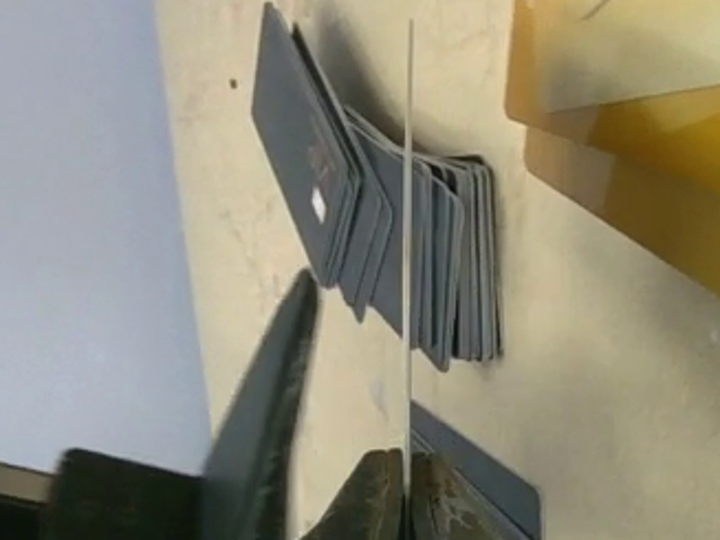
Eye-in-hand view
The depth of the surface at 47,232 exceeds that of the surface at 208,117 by 0.15 m.
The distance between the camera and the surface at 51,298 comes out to 0.70 m.
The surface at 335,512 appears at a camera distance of 0.11 m.
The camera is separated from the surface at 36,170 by 0.69 m.
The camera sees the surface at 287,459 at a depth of 0.22 m.
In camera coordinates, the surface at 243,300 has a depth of 0.54 m.
